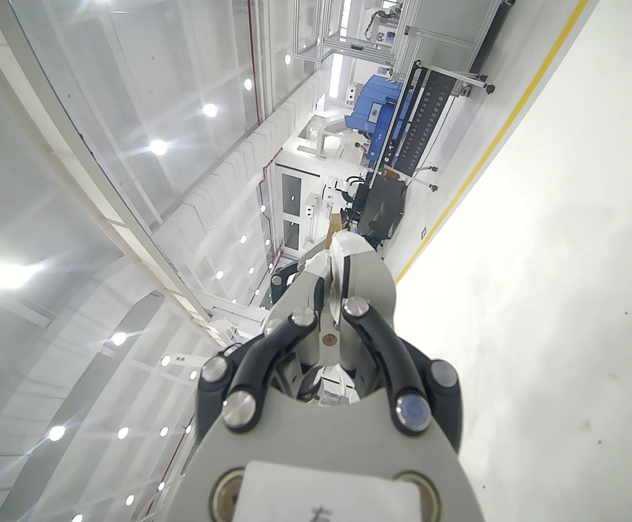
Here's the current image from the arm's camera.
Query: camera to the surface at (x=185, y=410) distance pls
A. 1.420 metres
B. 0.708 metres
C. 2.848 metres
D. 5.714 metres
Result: D
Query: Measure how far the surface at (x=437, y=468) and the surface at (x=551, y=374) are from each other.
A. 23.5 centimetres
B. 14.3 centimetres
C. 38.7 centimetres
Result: A
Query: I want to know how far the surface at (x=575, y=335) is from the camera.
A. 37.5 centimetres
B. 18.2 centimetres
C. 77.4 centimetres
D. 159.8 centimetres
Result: B
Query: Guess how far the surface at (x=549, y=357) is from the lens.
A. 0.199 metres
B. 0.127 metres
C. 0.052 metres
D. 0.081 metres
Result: A
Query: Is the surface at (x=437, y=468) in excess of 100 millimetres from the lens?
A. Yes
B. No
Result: B
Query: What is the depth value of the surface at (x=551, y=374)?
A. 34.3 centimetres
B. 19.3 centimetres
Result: B
